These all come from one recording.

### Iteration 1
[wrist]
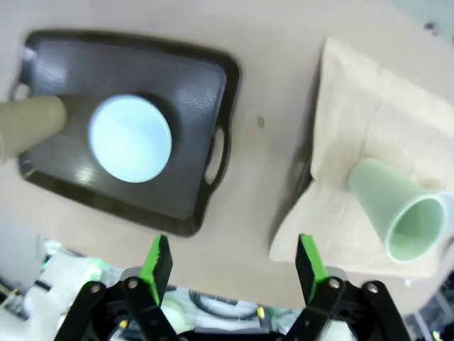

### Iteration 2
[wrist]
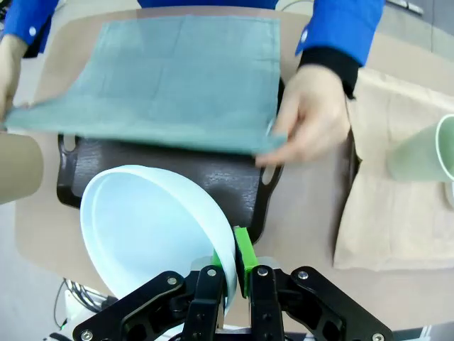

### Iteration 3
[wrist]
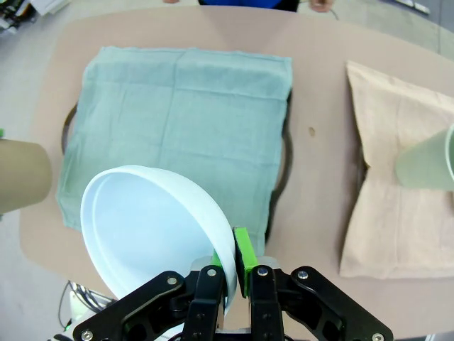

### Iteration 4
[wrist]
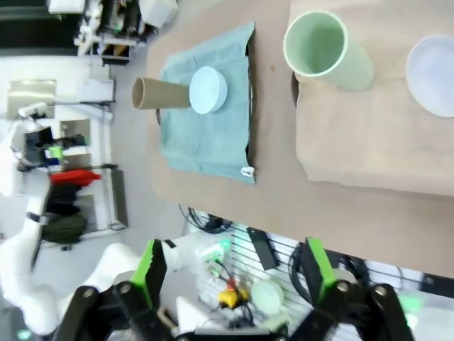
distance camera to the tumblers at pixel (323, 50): 33.5 centimeters.
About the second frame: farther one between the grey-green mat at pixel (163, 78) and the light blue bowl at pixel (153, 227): The grey-green mat.
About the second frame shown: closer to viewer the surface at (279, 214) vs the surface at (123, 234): The surface at (123, 234).
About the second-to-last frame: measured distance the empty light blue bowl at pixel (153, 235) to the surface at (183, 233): 2.3 centimeters.
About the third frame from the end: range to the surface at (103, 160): 43.8 centimeters.
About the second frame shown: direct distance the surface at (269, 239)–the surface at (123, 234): 28.5 centimeters.
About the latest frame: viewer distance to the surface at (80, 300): 8.5 centimeters.
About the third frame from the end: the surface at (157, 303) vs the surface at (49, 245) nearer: The surface at (157, 303).
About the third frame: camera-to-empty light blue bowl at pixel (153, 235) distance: 17.0 centimeters.
